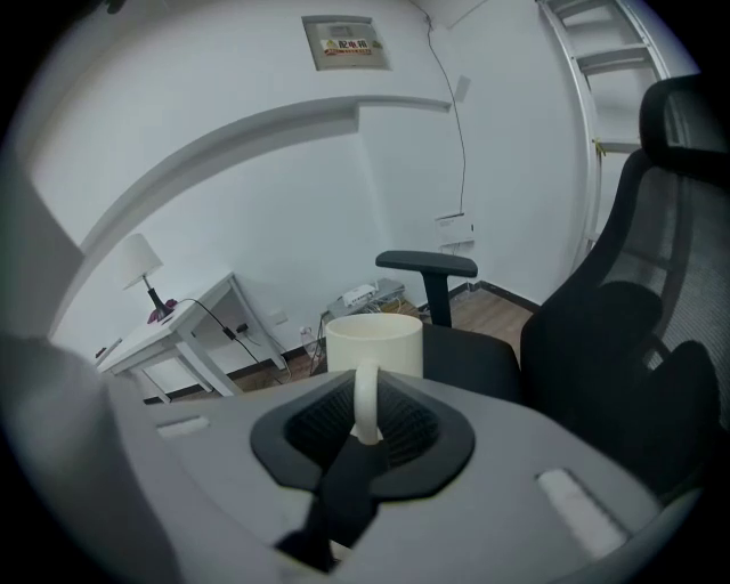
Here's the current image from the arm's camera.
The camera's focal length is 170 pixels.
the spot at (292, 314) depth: 1037 mm
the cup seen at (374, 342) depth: 109 mm
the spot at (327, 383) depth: 87 mm
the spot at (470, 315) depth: 1074 mm
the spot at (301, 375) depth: 1001 mm
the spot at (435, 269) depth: 373 mm
